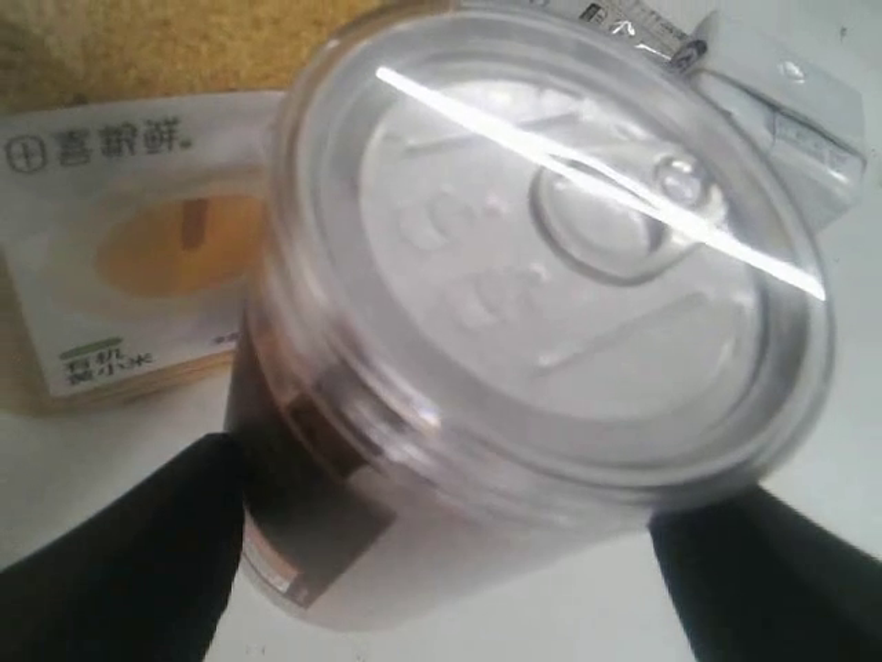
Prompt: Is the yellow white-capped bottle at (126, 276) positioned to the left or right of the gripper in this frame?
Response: left

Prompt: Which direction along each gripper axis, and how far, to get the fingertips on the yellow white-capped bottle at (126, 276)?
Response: 63 mm to the left, then 29 mm up, then 26 mm forward

